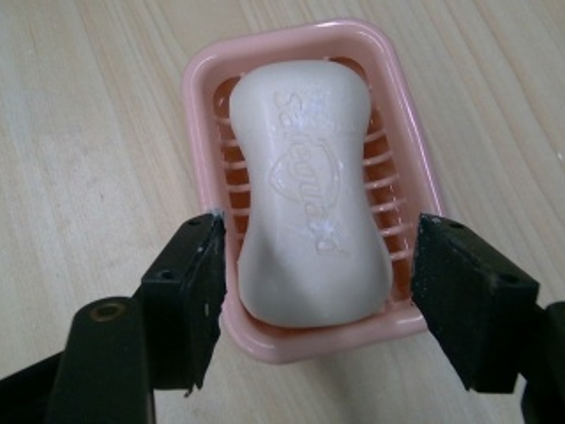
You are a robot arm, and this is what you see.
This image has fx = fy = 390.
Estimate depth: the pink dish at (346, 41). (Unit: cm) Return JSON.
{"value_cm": 15.0}
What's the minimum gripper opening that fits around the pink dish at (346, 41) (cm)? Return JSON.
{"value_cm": 8.0}
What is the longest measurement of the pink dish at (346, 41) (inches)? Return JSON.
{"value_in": 4.7}
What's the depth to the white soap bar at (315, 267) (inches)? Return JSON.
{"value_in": 4.7}
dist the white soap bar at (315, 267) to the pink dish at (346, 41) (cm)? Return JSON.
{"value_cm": 9.1}
